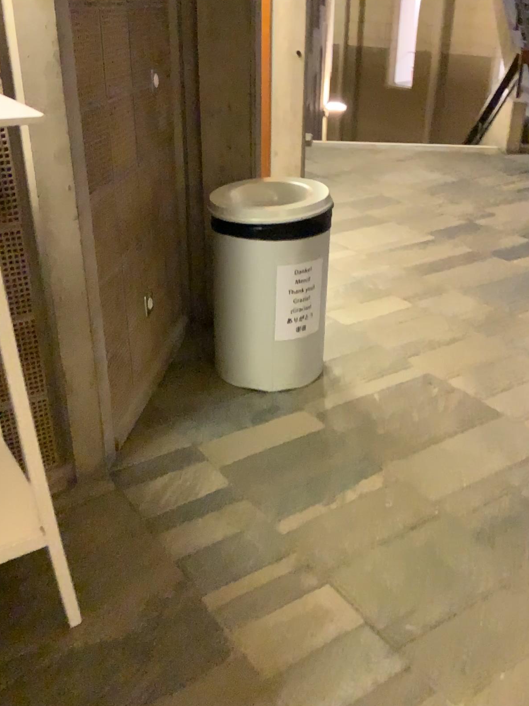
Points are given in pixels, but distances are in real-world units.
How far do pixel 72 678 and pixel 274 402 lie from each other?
1284 millimetres

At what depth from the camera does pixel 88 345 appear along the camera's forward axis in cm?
203

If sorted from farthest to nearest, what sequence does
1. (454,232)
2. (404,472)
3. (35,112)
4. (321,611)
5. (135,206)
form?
(454,232), (135,206), (404,472), (321,611), (35,112)

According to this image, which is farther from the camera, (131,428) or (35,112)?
(131,428)

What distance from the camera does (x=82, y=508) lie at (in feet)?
6.89

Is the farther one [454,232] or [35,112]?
[454,232]

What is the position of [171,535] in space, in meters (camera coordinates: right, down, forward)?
(-0.26, 0.51, 1.99)

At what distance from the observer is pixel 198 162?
115 inches

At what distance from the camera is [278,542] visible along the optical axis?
6.47ft

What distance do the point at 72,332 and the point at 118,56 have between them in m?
0.87

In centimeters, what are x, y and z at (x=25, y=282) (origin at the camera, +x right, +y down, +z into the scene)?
(-63, -19, 189)

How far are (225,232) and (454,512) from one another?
3.93ft

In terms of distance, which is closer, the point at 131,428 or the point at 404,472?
the point at 404,472

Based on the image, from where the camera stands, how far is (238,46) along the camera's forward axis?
8.70ft

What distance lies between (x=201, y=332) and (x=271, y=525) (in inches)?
52.5

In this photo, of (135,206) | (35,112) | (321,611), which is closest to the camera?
(35,112)

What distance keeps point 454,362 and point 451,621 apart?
1421mm

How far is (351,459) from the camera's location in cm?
234

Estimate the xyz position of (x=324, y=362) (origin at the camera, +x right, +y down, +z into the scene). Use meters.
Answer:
(0.25, 0.04, 2.94)

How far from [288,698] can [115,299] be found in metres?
1.32

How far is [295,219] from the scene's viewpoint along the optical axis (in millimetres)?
2435

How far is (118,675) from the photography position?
1582mm

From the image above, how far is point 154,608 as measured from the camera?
175 centimetres
